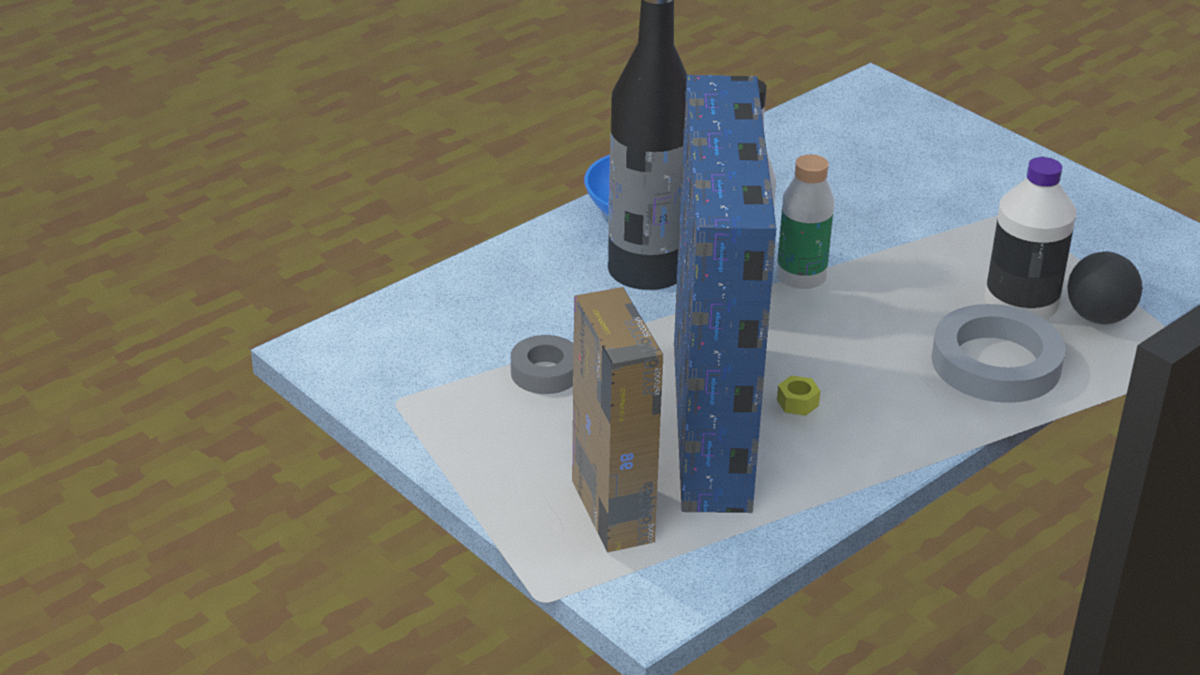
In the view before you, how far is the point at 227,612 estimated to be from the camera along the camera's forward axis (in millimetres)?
2645

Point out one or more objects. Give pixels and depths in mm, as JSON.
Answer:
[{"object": "box", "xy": [616, 417], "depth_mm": 1452}, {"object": "nut", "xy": [798, 395], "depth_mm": 1670}]

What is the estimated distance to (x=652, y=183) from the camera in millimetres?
1753

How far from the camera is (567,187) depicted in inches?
139.25

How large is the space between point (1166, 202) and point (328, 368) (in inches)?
87.58

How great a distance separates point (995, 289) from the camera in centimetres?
179.3

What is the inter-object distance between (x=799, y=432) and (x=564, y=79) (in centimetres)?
229.6

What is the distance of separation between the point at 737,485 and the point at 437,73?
244.3 centimetres

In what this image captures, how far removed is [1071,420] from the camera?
3.013 meters

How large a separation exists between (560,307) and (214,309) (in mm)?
1535

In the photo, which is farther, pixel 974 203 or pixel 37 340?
pixel 37 340

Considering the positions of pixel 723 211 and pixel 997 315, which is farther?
pixel 997 315

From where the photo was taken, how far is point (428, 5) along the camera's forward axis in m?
4.110

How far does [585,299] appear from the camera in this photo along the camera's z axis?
4.868 ft

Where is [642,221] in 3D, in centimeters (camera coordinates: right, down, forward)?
(3.9, -10.6, 177.9)

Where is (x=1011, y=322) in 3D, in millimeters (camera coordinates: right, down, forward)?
(370, -14, 1756)

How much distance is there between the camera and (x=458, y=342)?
5.748 feet
